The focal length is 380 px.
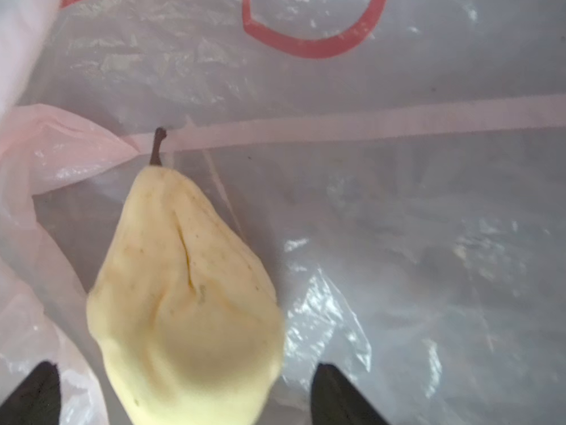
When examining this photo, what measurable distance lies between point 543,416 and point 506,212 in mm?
68

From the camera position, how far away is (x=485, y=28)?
152 millimetres

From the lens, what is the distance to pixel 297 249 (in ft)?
0.542

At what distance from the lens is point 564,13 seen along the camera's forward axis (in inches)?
5.97

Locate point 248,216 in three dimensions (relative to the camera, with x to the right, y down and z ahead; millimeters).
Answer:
(-16, 1, 164)

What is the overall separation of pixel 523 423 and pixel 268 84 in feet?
0.483

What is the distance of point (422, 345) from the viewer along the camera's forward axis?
168 millimetres

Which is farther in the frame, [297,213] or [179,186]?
[297,213]

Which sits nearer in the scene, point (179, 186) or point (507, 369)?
point (179, 186)

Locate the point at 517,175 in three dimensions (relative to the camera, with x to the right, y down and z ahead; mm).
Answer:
(80, -14, 159)

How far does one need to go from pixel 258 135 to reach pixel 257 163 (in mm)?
11

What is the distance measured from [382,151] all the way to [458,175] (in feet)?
0.089

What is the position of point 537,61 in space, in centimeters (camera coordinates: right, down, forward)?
(8.6, -5.1, 15.4)

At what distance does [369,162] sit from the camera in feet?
0.524

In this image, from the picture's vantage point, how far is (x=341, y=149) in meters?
0.159

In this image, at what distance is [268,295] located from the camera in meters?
0.146

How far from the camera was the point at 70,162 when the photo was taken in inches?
6.22

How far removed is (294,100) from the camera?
0.157 meters

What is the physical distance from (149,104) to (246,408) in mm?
116

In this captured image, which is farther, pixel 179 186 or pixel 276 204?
pixel 276 204

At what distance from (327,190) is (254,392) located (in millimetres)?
74
